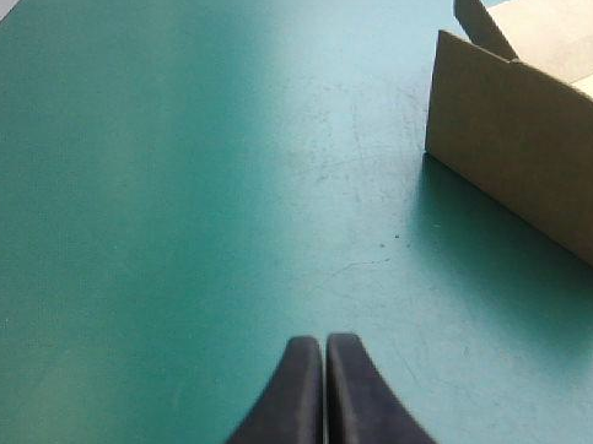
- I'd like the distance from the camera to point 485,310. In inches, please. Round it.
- 14 in
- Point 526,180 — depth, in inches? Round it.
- 15 in
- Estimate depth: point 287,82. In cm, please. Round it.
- 55 cm
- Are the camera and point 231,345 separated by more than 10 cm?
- yes
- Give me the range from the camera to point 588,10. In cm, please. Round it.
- 49 cm
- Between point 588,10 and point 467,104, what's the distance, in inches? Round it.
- 7 in
